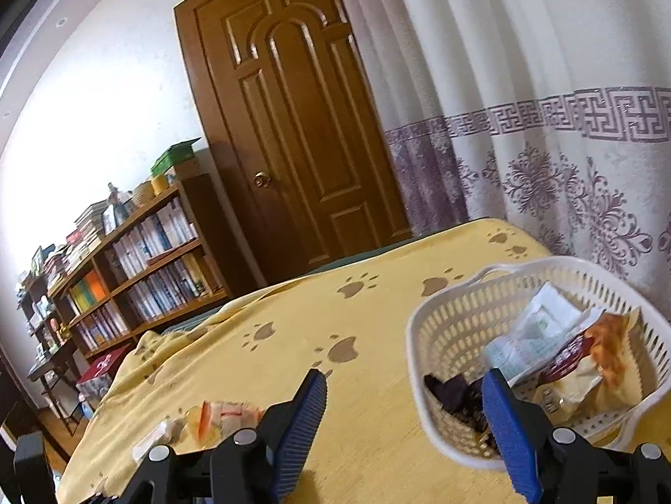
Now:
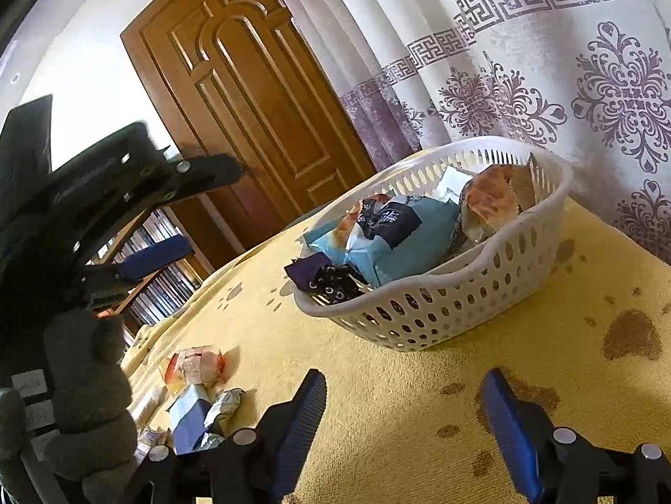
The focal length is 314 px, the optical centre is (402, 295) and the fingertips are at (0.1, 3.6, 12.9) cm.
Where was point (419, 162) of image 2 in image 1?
[519, 269]
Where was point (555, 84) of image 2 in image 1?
[652, 217]
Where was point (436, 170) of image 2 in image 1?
[533, 282]
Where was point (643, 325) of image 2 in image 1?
out of view
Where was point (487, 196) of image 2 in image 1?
[611, 356]
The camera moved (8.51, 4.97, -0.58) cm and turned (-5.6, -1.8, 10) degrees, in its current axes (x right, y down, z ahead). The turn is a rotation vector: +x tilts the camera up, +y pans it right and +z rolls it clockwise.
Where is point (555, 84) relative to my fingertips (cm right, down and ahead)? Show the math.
In image 1: (652, 217)
Lens distortion: too large to triangulate
Depth by eye ≈ 19.9 cm
Right of the camera ≈ 13.1 cm
Down from the camera ≈ -18.0 cm
From the fingertips = (right, down, depth) − fingertips = (13.1, -18.0, 19.9) − (0.1, 3.6, 12.9) = (13.0, -21.6, 7.0) cm
Between the fingers? no
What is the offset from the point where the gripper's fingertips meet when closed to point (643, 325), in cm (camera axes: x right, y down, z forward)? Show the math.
In image 1: out of view, so can't triangulate
Depth by eye ≈ 11.6 cm
Right of the camera ≈ 11.5 cm
Down from the camera ≈ 1.4 cm
From the fingertips = (right, down, depth) − fingertips = (11.5, 1.4, 11.6) − (0.1, 3.6, 12.9) = (11.4, -2.2, -1.3) cm
Between the fingers? no
